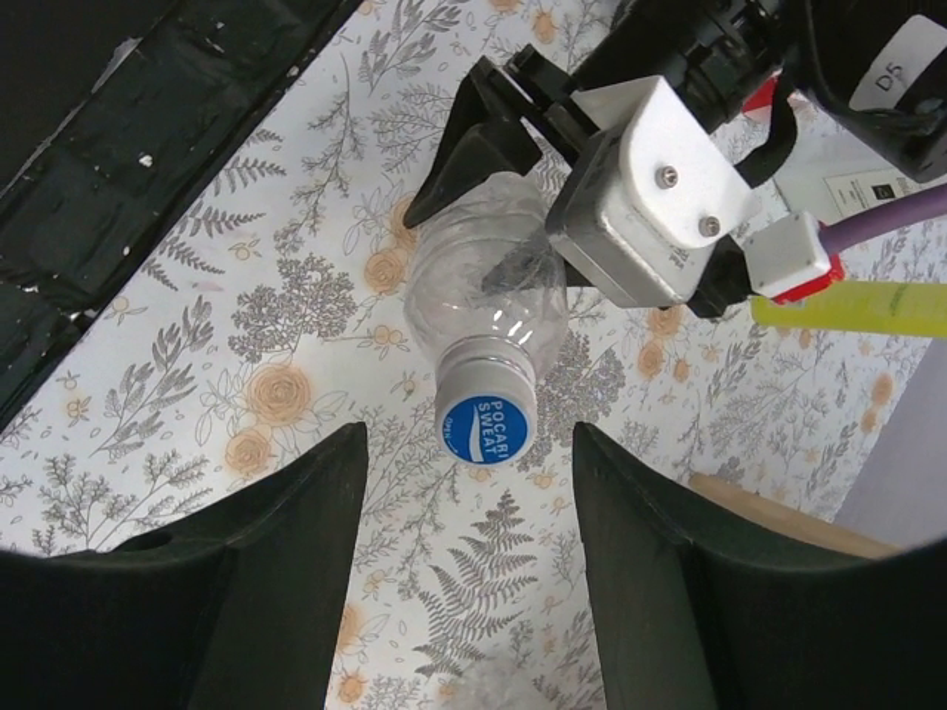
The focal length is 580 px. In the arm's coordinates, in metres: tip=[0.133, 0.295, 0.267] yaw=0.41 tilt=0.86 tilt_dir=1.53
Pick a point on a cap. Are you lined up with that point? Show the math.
Cap: pixel (484, 403)
Where the gripper would land, going straight down: (444, 424)
Offset right in the picture ≈ 0.010 m
Offset up in the picture ≈ 0.005 m
Picture right, in the arm's axes = (cos(yaw), sin(yaw)) = (cos(0.41), sin(0.41)) = (0.917, 0.399)
Picture up, in the arm's axes = (-sin(yaw), cos(yaw)) = (-0.399, 0.917)
Move = offset right × picture right + offset up × picture up = 0.010 × (0.917, 0.399) + 0.005 × (-0.399, 0.917) = (0.007, 0.009) m
New position = tip + move = (0.133, 0.295) + (0.007, 0.009) = (0.140, 0.304) m
Distance to move = √(0.007² + 0.009²) = 0.011 m
Lined up (within 0.02 m)? 0.011 < 0.02, so yes
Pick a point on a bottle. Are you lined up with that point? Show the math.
Bottle: pixel (484, 296)
Where the gripper would land, going straight down: (444, 424)
Offset right in the picture ≈ 0.026 m
Offset up in the picture ≈ 0.035 m
Picture right, in the arm's axes = (cos(yaw), sin(yaw)) = (cos(0.41), sin(0.41)) = (0.917, 0.399)
Picture up, in the arm's axes = (-sin(yaw), cos(yaw)) = (-0.399, 0.917)
Move = offset right × picture right + offset up × picture up = 0.026 × (0.917, 0.399) + 0.035 × (-0.399, 0.917) = (0.010, 0.042) m
New position = tip + move = (0.133, 0.295) + (0.010, 0.042) = (0.143, 0.337) m
Distance to move = √(0.010² + 0.042²) = 0.043 m
Lined up (within 0.02 m)? 0.043 ≥ 0.02, so no
